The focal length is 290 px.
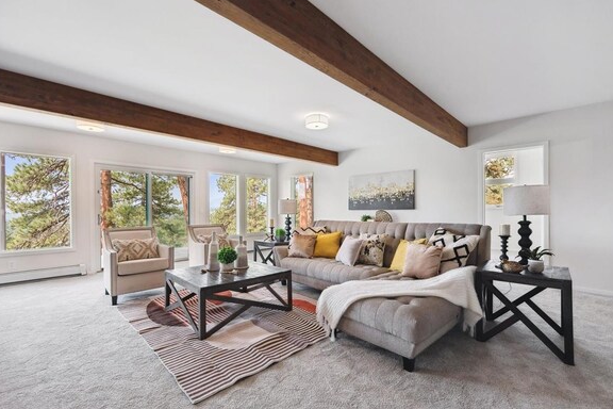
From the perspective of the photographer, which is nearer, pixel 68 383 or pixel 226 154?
pixel 68 383

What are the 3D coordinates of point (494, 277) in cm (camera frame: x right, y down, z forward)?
(151, 58, 229)

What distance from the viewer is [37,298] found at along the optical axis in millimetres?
3576

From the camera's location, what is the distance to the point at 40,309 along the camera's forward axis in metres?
3.20

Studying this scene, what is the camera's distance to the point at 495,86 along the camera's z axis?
306 centimetres

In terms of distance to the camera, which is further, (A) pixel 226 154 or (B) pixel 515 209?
(A) pixel 226 154

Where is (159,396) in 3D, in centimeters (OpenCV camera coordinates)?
(-86, 113, 172)

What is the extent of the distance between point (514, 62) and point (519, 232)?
58.5 inches

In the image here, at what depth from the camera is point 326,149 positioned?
6.16 m

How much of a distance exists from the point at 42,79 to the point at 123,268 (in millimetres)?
2063

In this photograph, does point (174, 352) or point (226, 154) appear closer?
point (174, 352)

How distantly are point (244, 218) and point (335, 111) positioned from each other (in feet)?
13.6

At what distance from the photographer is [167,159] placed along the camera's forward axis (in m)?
5.86

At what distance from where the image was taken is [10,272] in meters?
4.29

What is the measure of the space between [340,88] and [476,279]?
2.26 m

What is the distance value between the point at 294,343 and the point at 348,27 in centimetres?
242

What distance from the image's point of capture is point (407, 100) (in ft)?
9.53

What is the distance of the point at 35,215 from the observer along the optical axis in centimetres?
457

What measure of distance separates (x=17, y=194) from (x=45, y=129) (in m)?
1.06

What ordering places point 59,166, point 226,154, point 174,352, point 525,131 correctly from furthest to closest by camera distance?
point 226,154, point 59,166, point 525,131, point 174,352

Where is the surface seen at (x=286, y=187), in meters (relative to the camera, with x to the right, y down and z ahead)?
(-0.49, -0.42, 7.55)

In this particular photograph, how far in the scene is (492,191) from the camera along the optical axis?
6298 millimetres

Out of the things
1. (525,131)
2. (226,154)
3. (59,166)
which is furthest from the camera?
(226,154)
